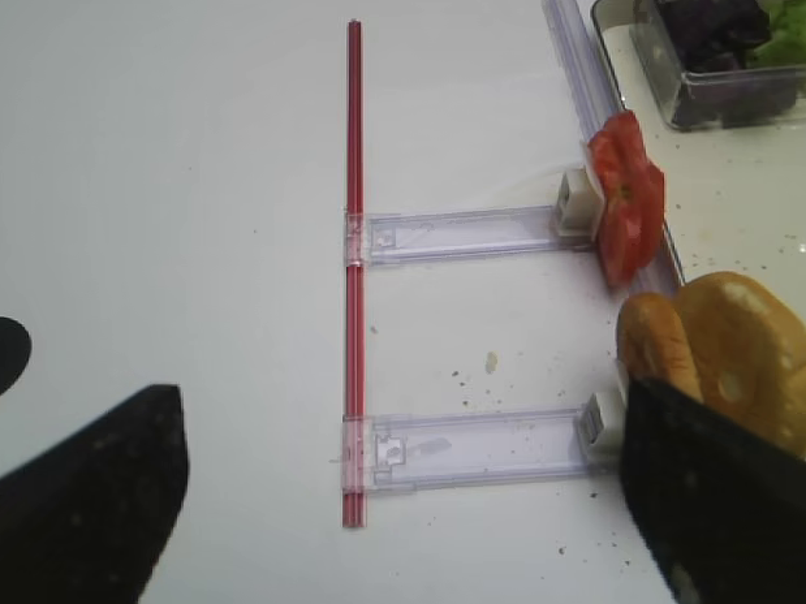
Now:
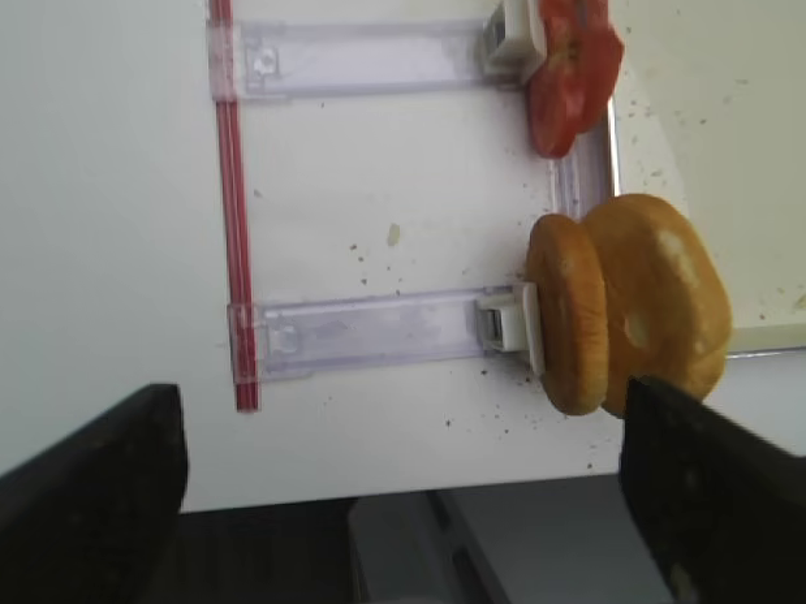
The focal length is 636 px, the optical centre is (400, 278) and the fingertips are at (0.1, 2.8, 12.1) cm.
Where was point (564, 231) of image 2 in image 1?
[639, 297]
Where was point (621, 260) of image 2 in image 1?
[701, 331]
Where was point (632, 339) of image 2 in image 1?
[727, 397]
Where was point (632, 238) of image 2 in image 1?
[704, 305]
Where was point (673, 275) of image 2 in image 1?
[745, 312]
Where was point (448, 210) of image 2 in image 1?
[540, 341]
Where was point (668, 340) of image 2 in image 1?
[759, 375]
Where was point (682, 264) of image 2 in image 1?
[750, 300]
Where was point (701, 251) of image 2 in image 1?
[766, 292]
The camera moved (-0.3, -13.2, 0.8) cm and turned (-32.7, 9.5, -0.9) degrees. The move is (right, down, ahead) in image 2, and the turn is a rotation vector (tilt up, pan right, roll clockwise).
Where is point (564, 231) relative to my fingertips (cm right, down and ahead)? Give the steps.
In image 1: (639, 297)
Lens distortion: small
With the camera's turn undone = (639, 297) rotated by (32.7, -9.5, 0.9) degrees = (553, -91)
Parallax in y = -91 - 231 = -322 px
Pixels from centre = -91 - 278 = -369 px
Depth = (focal length * move down - pixels from centre * move ahead) / parallax = (636 * (-13.2) - (-369) * 0.8) / (-322) = (-8395.2 - (-295.2)) / (-322) = -8100 / (-322) = 25.2 cm
Right of the camera = (x - centre x) * depth / focal length = (564 - 400) * 25.2 / 636 = 6.5 cm
Down from the camera = (y - centre y) * depth / focal length = (231 - 278) * 25.2 / 636 = -1.9 cm
Offset = (right, down, depth) - fingertips = (6.5, -1.9, 25.2) - (0.1, 2.8, 12.1) = (6.4, -4.7, 13.1) cm
Between the fingers? no
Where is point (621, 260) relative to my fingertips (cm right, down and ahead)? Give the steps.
In image 1: (701, 331)
Lens distortion: small
With the camera's turn undone = (701, 331) rotated by (32.7, -9.5, 0.9) degrees = (608, -46)
Parallax in y = -46 - 260 = -306 px
Pixels from centre = -46 - 278 = -324 px
Depth = (focal length * move down - pixels from centre * move ahead) / parallax = (636 * (-13.2) - (-324) * 0.8) / (-306) = (-8395.2 - (-259.2)) / (-306) = -8136 / (-306) = 26.6 cm
Right of the camera = (x - centre x) * depth / focal length = (621 - 400) * 26.6 / 636 = 9.2 cm
Down from the camera = (y - centre y) * depth / focal length = (260 - 278) * 26.6 / 636 = -0.8 cm
Offset = (right, down, depth) - fingertips = (9.2, -0.8, 26.6) - (0.1, 2.8, 12.1) = (9.1, -3.6, 14.5) cm
Between the fingers? no
